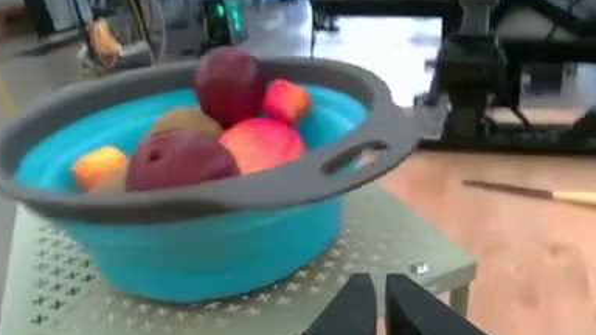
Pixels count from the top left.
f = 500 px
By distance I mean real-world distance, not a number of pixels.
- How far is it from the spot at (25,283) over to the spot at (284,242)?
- 15.9 cm
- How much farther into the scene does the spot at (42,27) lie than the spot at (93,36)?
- 82.6 cm
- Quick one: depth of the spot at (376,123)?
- 22.1 cm
